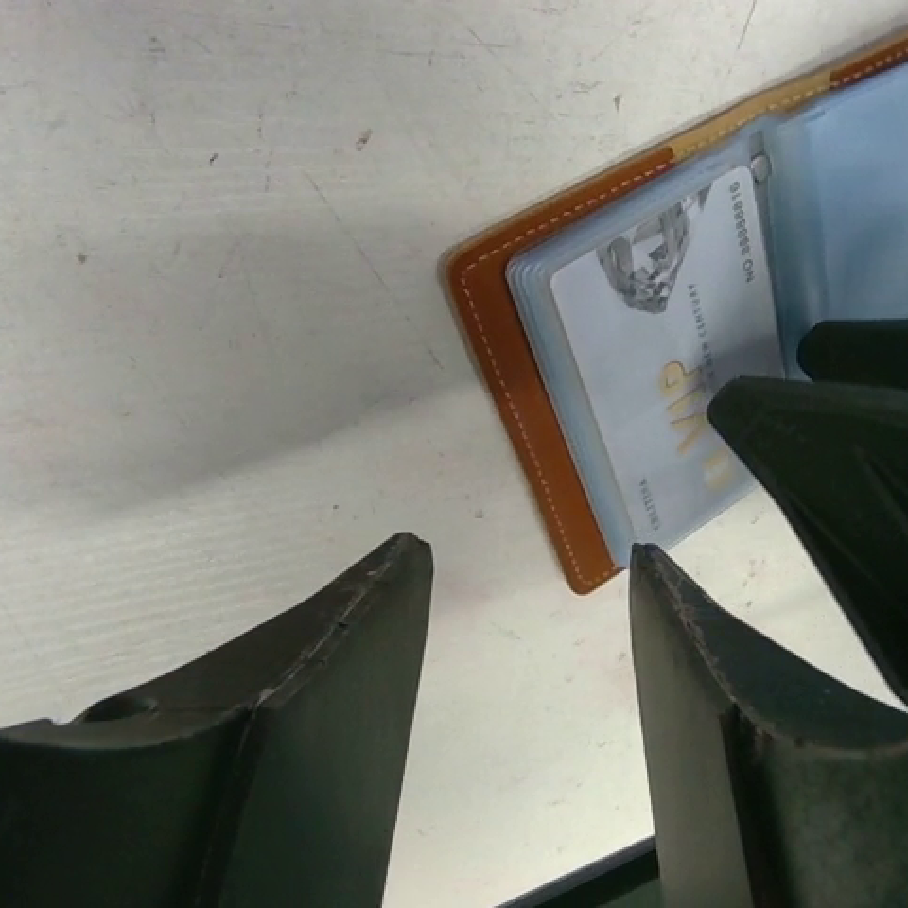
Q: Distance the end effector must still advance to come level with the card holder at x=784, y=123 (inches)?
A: 3.8 in
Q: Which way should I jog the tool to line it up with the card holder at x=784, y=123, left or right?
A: right
